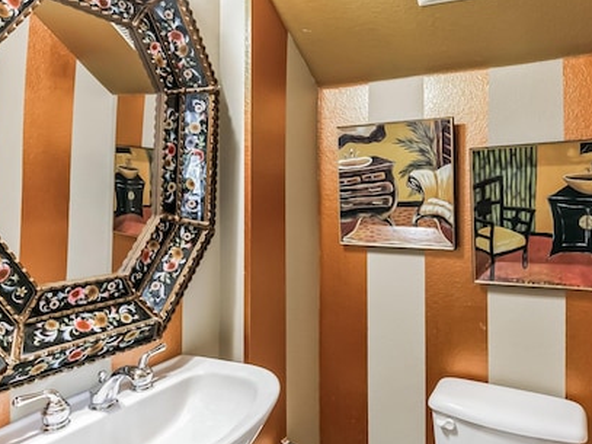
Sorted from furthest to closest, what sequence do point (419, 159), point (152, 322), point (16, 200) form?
1. point (419, 159)
2. point (152, 322)
3. point (16, 200)

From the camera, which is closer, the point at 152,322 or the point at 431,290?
the point at 152,322

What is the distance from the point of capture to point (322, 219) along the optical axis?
162cm

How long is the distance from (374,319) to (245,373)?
568 mm

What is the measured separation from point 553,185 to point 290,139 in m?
0.86

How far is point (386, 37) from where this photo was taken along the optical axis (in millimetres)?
1306

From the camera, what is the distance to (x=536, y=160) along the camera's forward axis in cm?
121

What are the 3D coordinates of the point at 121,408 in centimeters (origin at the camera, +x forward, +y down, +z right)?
(103, 40, -37)

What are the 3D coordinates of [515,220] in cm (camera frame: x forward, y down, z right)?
(126, 0, 70)

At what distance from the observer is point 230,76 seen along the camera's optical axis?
50.6 inches

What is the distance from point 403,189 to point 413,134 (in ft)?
0.64

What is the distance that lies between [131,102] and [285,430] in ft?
3.65

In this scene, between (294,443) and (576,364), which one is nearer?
(576,364)

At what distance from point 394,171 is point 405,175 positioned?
0.04 m

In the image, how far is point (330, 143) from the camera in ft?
5.18

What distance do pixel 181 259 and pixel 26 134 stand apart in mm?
448

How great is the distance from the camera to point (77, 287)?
1016 mm

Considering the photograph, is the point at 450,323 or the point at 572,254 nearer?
the point at 572,254

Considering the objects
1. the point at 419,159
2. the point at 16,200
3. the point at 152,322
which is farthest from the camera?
the point at 419,159

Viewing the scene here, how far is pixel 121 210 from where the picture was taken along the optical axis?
1.10 meters

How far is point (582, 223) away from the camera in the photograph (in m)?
1.16

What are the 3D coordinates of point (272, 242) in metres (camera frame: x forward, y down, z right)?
(1.37, 0.06, -0.06)

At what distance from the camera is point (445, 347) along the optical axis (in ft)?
4.64
